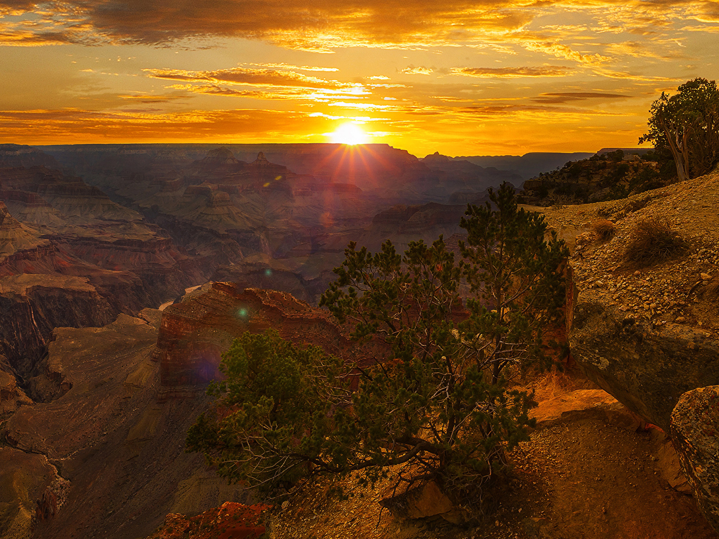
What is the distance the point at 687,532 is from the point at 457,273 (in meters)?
7.72

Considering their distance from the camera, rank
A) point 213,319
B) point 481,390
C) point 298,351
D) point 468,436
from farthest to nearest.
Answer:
1. point 213,319
2. point 298,351
3. point 468,436
4. point 481,390

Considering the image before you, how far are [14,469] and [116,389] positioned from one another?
16.5m

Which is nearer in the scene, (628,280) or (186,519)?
(628,280)

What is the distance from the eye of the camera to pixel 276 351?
2047 centimetres

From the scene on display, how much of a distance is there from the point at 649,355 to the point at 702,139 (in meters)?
26.3

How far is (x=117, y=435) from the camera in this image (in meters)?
55.1

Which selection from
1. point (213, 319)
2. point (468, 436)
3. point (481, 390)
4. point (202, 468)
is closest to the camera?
point (481, 390)

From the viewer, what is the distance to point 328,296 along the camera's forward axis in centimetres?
1376

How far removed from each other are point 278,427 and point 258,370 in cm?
941

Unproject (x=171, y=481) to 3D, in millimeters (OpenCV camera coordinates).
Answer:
(-17526, 19627, 44383)

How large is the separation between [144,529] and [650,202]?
4090cm

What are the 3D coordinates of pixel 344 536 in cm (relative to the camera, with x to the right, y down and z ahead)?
(-59, 884, 1649)

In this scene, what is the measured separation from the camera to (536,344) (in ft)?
46.2

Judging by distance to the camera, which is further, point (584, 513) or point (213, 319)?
point (213, 319)

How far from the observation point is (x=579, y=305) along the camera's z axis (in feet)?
47.4

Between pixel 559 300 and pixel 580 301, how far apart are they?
84.0 inches

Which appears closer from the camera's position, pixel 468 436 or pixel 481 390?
pixel 481 390

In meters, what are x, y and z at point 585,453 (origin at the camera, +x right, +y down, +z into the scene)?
(6.26, 5.21, 14.89)

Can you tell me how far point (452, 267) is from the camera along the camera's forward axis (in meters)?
14.4

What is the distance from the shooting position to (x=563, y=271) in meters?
17.2

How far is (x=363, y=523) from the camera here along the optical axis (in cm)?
1672

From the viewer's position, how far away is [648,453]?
46.4ft
